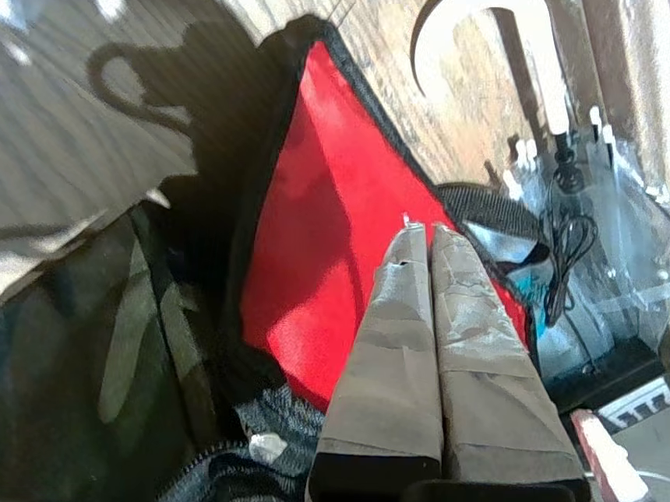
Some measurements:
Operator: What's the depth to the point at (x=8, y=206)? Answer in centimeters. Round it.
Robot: The camera is 25 cm from the point at (x=8, y=206).
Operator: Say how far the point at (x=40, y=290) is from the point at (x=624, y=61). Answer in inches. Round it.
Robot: I get 13 in.
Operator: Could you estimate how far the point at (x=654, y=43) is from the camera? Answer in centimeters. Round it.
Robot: The point at (x=654, y=43) sits about 28 cm away.
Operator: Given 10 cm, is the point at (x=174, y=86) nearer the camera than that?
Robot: no
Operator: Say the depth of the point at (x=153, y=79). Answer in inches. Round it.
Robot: 10 in.
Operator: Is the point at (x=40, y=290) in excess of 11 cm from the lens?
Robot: yes
